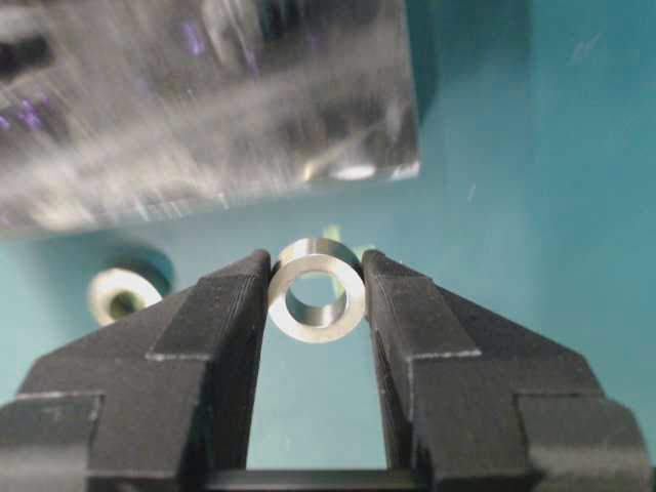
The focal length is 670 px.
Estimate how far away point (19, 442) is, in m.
0.079
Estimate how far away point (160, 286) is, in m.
0.237
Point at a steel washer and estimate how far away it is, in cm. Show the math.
Position in the image: (319, 331)
Endpoints: (316, 238), (316, 343)
Span in pixels = 343 - 238 = 105 px
True span ~ 2.6 cm
Depth = focal length * true span / span in pixels = 670 * 2.6 / 105 = 16.6 cm
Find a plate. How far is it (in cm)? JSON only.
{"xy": [205, 101], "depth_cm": 18.6}
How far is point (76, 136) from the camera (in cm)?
19.1
